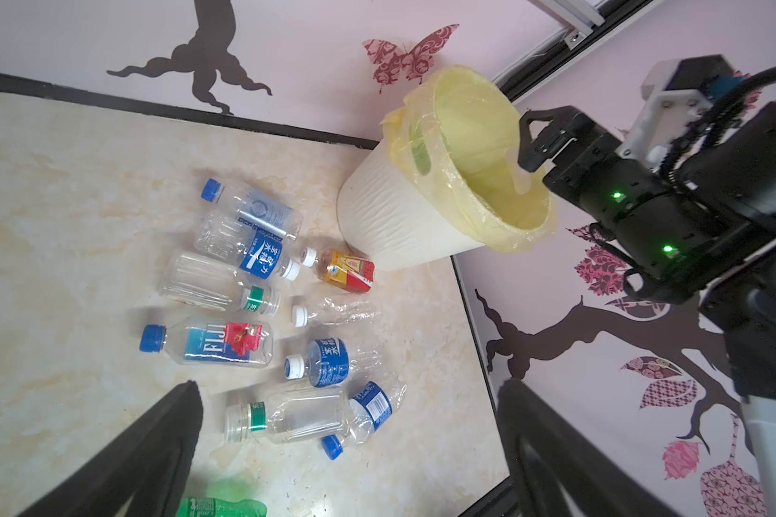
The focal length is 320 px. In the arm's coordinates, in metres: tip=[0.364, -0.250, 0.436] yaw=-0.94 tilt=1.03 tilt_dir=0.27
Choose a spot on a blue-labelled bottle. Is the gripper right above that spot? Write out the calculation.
Blue-labelled bottle: at (249, 205)
Where the gripper would land: (183, 396)
Gap right in the picture ~ 0.037 m
Gap up in the picture ~ 0.249 m
Picture right, in the arm's axes = (cos(yaw), sin(yaw)) = (cos(-0.94), sin(-0.94)) = (0.590, -0.808)
Picture up, in the arm's axes = (-sin(yaw), cos(yaw)) = (0.808, 0.590)
Move = gap right * picture right + gap up * picture up = 0.037 * (0.590, -0.808) + 0.249 * (0.808, 0.590) = (0.223, 0.117) m
Target = tip + move = (0.364, -0.250) + (0.223, 0.117) = (0.587, -0.133) m
Distance to move = sqrt(0.223**2 + 0.117**2) = 0.252 m
Lined up (within 0.02 m)? 0.252 >= 0.02, so no
